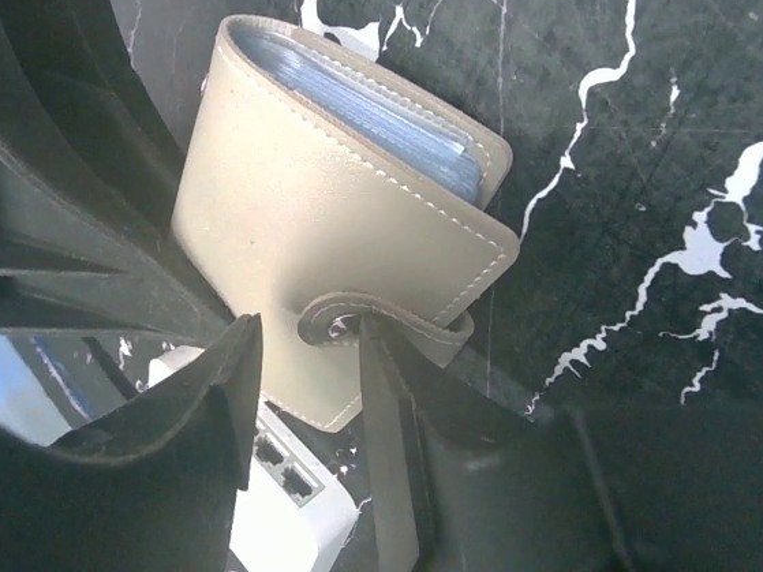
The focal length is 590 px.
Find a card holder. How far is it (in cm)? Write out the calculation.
Position in the image: (335, 230)
Opposite edges: (187, 156), (467, 314)
Apparent span = sqrt((467 - 187)**2 + (314 - 156)**2) = 322 px
Physical span ~ 7.8 cm
Depth = focal length * physical span / apparent span = 590 * 7.8 / 322 = 14.3 cm
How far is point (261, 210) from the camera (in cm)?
14.4
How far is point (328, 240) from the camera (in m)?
0.139
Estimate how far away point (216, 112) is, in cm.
13.6
